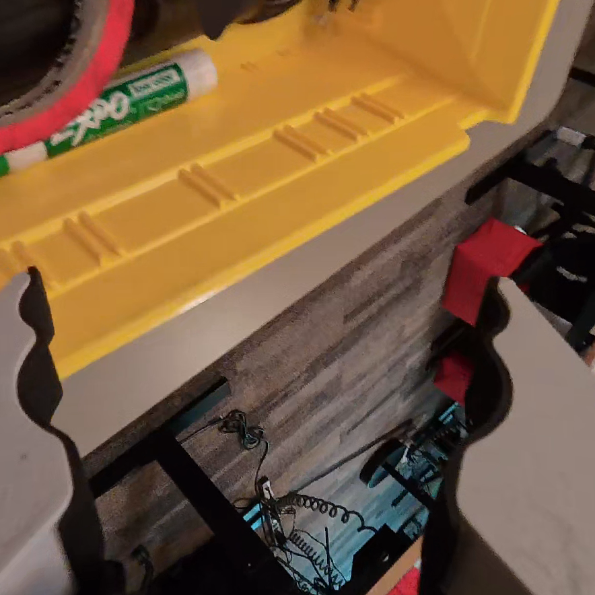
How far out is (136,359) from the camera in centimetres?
31.9

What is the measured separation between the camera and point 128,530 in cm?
180.3

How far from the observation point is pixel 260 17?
0.237 metres

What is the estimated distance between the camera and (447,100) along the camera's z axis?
0.255 metres

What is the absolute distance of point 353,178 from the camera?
211 millimetres

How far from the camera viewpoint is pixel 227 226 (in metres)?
0.186

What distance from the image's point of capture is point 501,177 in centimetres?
232.8

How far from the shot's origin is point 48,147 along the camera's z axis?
0.611ft
